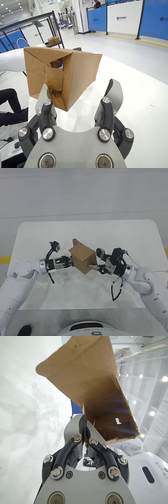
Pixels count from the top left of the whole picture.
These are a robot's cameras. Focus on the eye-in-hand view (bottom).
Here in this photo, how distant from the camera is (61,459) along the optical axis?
68 millimetres

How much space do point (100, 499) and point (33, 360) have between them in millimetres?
346

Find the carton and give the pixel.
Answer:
(97, 388)

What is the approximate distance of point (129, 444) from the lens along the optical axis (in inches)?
20.15

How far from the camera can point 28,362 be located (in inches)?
8.25

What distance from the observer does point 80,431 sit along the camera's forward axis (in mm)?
104

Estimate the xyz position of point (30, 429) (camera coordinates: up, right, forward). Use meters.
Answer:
(-0.027, -0.152, 0.213)

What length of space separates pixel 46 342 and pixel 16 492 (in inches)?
20.21

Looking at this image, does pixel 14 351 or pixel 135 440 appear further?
pixel 135 440

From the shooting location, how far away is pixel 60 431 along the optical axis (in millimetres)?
430

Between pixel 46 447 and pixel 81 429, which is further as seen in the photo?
pixel 46 447

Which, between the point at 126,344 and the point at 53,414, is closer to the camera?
the point at 53,414

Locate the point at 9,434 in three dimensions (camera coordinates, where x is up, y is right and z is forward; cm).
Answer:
(-3.0, -15.7, 15.1)

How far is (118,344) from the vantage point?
4.674 m

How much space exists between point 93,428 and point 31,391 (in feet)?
0.740

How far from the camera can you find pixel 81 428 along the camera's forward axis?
109 millimetres

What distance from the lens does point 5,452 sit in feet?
0.457

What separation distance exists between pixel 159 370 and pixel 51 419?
5.928m
